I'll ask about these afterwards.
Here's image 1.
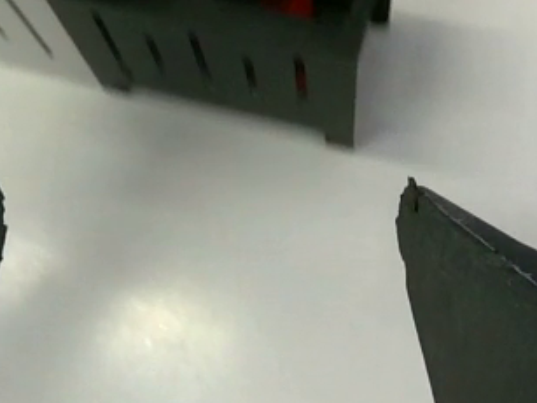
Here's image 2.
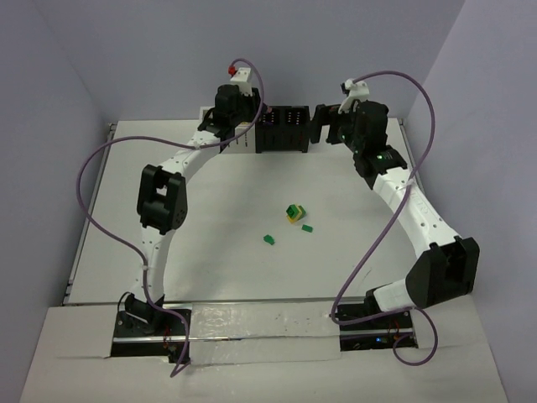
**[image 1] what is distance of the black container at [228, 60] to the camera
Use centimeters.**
About 39.1 cm

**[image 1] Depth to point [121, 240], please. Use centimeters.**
About 46.8 cm

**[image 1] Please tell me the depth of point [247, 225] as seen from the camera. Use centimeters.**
About 46.3 cm

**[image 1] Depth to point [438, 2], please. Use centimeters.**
About 50.5 cm

